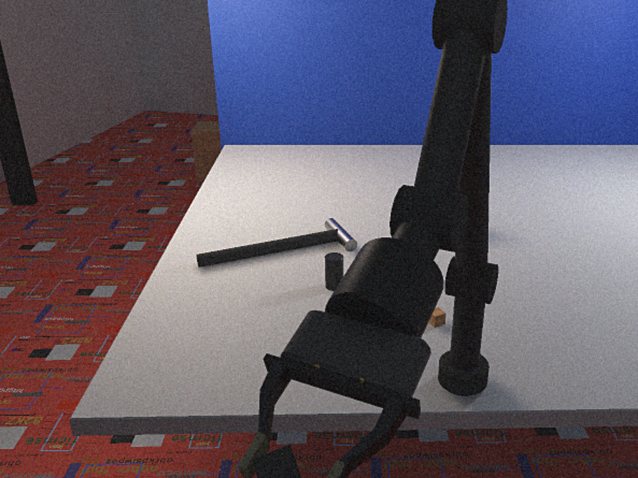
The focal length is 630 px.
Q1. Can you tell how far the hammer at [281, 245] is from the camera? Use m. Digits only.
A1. 1.217

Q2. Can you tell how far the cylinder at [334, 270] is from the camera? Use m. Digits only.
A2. 1.075

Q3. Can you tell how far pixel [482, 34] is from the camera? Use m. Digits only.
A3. 0.541

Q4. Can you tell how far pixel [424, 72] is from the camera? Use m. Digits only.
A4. 1.746

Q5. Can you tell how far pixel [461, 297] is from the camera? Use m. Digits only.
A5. 0.787

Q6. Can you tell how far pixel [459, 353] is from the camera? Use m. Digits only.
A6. 0.822

